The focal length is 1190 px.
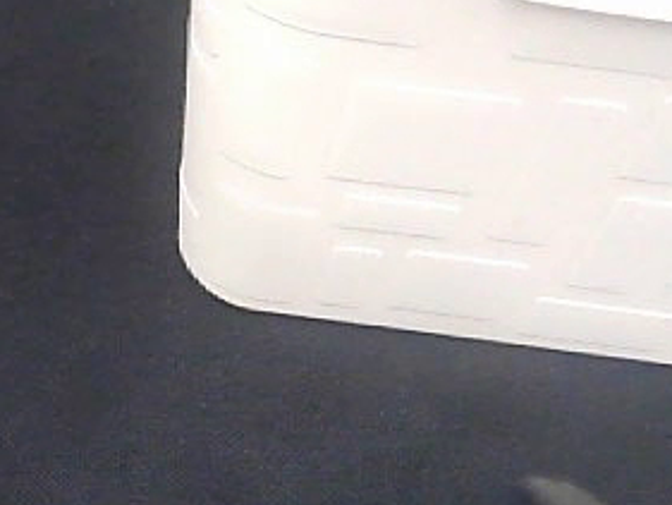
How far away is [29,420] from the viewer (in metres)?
0.389

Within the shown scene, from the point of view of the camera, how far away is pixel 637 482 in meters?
0.427

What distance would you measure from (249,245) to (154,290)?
0.049 metres

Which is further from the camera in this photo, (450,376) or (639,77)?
(450,376)

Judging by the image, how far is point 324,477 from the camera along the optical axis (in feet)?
1.312

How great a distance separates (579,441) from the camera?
433mm

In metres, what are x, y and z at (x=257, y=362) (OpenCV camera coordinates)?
(-0.028, 0.039, 0.424)

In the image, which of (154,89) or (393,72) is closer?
(393,72)

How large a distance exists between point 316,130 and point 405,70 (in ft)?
0.114

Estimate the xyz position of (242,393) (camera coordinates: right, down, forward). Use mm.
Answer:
(-32, 49, 414)

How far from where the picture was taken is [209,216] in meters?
0.406

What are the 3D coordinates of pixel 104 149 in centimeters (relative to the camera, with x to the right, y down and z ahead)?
(-9.3, -4.1, 47.3)

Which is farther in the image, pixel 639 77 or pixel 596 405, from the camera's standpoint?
pixel 596 405

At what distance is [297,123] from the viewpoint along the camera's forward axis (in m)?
0.354

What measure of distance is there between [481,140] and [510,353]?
0.384 feet

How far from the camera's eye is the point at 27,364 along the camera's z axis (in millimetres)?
402

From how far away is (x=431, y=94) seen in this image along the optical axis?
1.126ft

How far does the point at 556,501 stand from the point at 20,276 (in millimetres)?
339

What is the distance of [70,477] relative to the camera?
1.242 feet

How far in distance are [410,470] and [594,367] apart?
0.088 metres

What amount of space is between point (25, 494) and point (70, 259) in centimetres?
9.7
